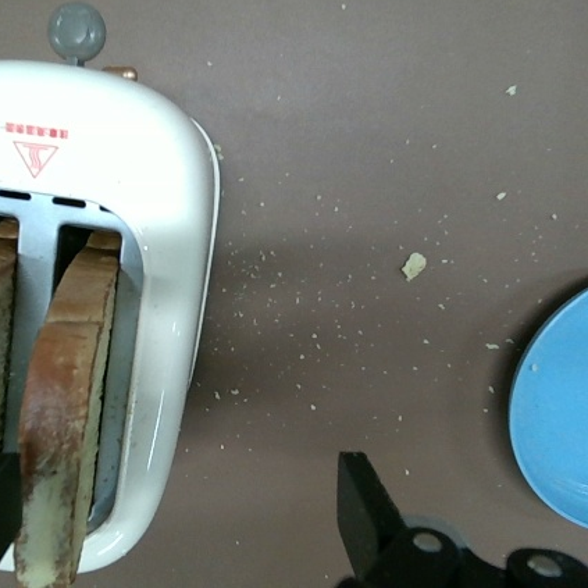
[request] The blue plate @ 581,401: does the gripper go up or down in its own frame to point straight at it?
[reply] down
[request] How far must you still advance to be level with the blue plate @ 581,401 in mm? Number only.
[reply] 215
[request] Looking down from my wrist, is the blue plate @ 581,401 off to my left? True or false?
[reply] False
